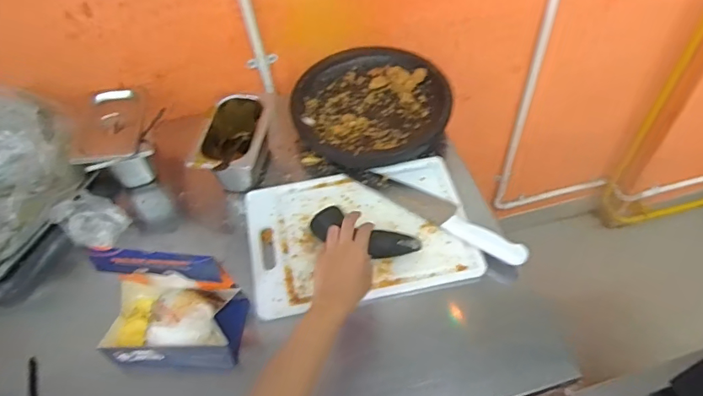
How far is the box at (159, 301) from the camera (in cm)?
66.3
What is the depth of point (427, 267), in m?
0.785
